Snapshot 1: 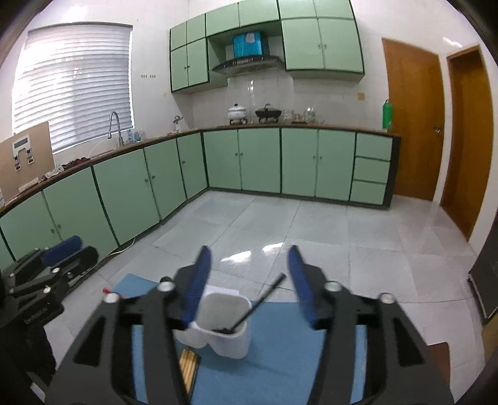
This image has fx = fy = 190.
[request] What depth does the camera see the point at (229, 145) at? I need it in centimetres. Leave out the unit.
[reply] 202.3
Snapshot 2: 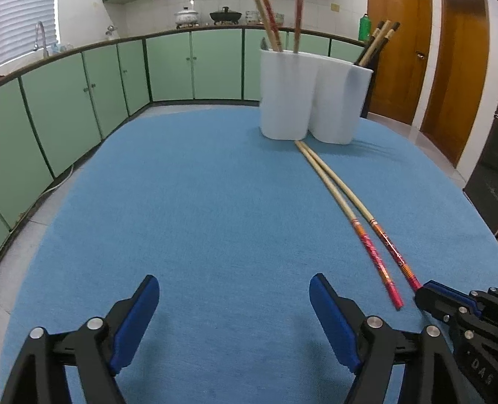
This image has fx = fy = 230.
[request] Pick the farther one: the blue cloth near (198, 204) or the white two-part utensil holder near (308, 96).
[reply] white two-part utensil holder
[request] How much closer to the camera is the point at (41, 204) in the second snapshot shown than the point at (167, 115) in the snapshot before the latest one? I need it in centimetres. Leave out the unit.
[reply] 126.6
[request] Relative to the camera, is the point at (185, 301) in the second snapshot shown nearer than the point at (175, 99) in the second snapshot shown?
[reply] yes
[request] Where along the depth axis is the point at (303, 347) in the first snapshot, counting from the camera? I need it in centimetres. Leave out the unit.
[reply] 26.2
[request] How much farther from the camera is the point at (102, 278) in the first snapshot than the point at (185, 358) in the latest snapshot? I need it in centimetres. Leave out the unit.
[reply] 89.8
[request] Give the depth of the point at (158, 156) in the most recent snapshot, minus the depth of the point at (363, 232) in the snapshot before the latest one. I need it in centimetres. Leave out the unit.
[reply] -108.6
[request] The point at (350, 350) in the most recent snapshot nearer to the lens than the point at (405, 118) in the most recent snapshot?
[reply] yes
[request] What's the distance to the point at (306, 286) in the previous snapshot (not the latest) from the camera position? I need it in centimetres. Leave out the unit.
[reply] 8.8
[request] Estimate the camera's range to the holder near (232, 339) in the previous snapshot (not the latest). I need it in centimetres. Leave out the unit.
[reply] 20.0
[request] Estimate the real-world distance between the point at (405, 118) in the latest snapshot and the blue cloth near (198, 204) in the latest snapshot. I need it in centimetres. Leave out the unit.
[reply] 306.3
